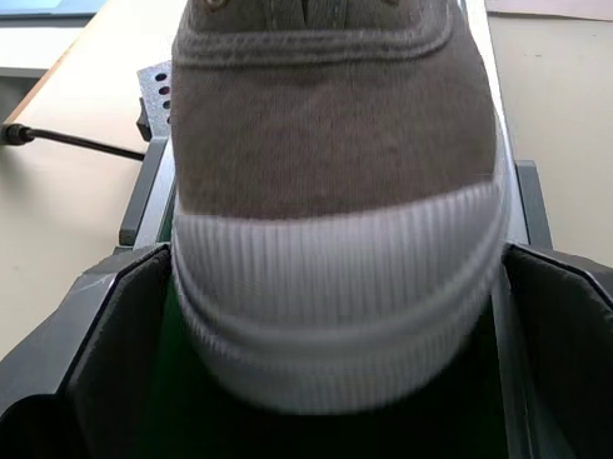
| pixel (38, 226) range from camera | 20.7 centimeters |
| distance camera to pixel (324, 0) | 7.2 centimeters |
| depth reading for pixel (579, 284) | 7.6 centimeters |
| camera range to pixel (200, 209) | 7.8 centimeters |
| camera-to-pixel (438, 88) distance | 7.8 centimeters |
| range to pixel (393, 313) | 7.6 centimeters |
| dist pixel (38, 226) to pixel (398, 247) | 18.5 centimeters |
